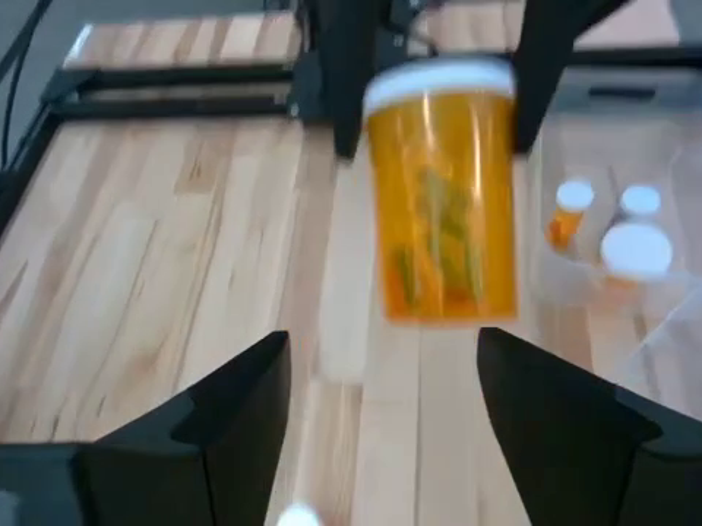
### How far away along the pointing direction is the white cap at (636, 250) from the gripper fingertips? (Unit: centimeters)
21.9

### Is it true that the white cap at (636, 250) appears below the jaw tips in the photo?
no

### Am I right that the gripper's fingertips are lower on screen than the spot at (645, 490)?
no

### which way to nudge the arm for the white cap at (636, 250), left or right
right

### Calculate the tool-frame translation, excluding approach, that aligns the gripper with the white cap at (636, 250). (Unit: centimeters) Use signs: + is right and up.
(19.9, -4.6)

